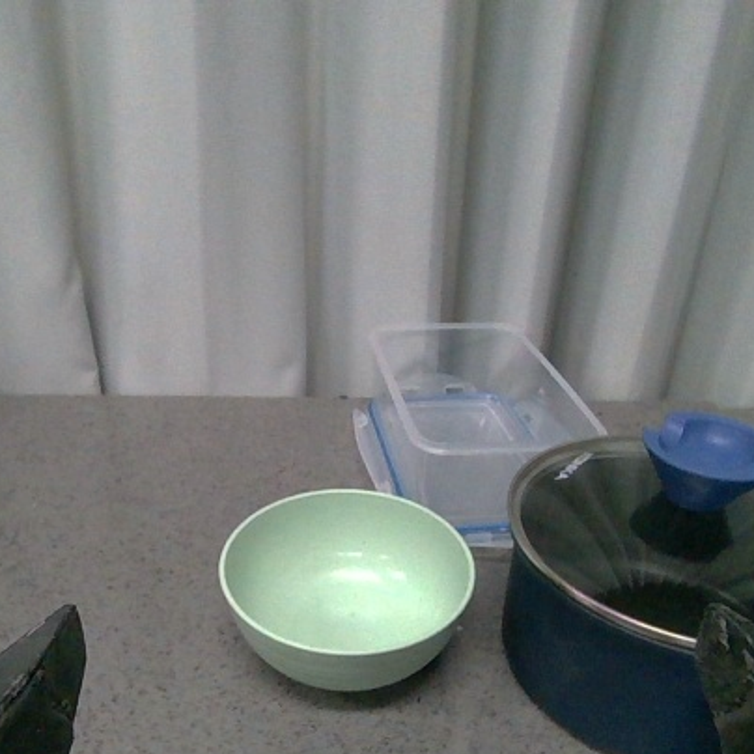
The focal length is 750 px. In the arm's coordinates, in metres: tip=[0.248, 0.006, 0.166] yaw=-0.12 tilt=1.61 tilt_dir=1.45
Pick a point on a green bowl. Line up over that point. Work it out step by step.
Green bowl: pixel (348, 586)
Where the gripper would land: below the image
Offset right in the image ≈ 0.005 m
Offset up in the image ≈ 0.287 m
Image right, in the arm's axes = (cos(yaw), sin(yaw)) = (cos(-0.12), sin(-0.12)) = (0.993, -0.120)
Image up, in the arm's axes = (-sin(yaw), cos(yaw)) = (0.120, 0.993)
Move = offset right * image right + offset up * image up = 0.005 * (0.993, -0.120) + 0.287 * (0.120, 0.993) = (0.039, 0.284) m
Target = tip + move = (0.248, 0.006) + (0.039, 0.284) = (0.287, 0.290) m
Distance to move = sqrt(0.039^2 + 0.284^2) = 0.287 m
Lined up to begin with (within 0.02 m)? 0.287 >= 0.02, so no
